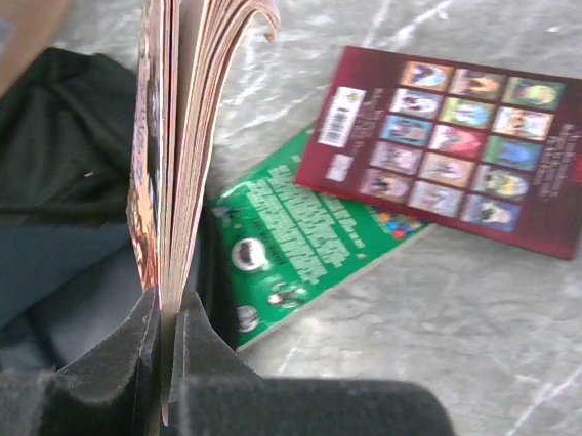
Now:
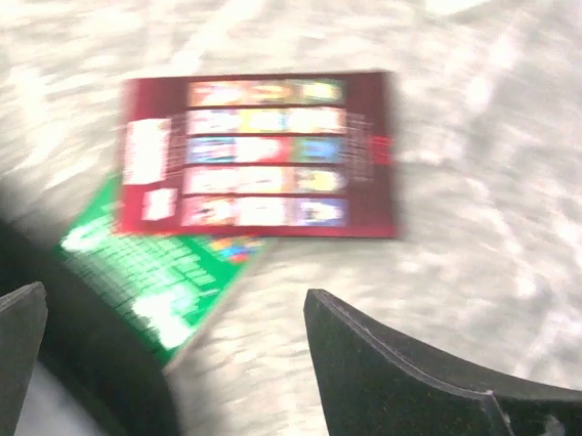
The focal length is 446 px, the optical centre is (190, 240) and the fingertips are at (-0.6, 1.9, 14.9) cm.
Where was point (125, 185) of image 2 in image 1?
[318, 143]
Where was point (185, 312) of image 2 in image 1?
[332, 266]
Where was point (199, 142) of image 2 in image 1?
[396, 120]
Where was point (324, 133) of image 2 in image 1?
[524, 137]
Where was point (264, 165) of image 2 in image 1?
[452, 156]
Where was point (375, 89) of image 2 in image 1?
out of view
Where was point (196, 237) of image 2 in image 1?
[366, 205]
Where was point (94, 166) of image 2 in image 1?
[283, 117]
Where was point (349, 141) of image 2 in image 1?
[550, 152]
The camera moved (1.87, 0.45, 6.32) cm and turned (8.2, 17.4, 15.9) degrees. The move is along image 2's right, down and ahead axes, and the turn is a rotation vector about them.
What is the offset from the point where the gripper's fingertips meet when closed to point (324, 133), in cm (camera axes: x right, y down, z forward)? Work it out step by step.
In image 1: (524, 137)
Lens distortion: too large to triangulate
Depth by eye ≈ 32.1 cm
Right of the camera = (x − centre x) × depth ÷ focal length = (324 − 190) × 32.1 ÷ 446 = 9.6 cm
Down from the camera = (y − centre y) × depth ÷ focal length = (133 − 240) × 32.1 ÷ 446 = -7.7 cm
Offset = (right, down, depth) − fingertips = (9.6, -7.7, 32.1) − (-0.6, 1.9, 14.9) = (10.2, -9.6, 17.2) cm
Between the fingers? no
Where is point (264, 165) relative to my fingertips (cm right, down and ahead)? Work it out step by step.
In image 1: (452, 156)
Lens distortion: small, but the shift is too small to rely on once the turn is undone
Depth by eye ≈ 32.0 cm
Right of the camera = (x − centre x) × depth ÷ focal length = (264 − 190) × 32.0 ÷ 446 = 5.3 cm
Down from the camera = (y − centre y) × depth ÷ focal length = (165 − 240) × 32.0 ÷ 446 = -5.4 cm
Offset = (right, down, depth) − fingertips = (5.3, -5.4, 32.0) − (-0.6, 1.9, 14.9) = (5.9, -7.3, 17.1) cm
Between the fingers? no
